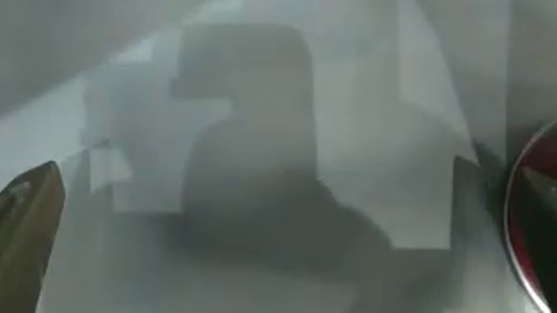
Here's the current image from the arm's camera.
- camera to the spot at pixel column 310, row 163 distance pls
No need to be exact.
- 0.17m from the camera.
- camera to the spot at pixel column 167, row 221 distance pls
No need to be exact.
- 0.16m from the camera.
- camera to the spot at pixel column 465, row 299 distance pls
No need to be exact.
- 0.15m from the camera.
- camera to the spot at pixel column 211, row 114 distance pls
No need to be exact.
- 0.17m from the camera.
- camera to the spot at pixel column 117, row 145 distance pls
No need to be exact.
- 0.17m from the camera.
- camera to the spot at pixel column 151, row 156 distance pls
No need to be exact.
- 0.17m from the camera.
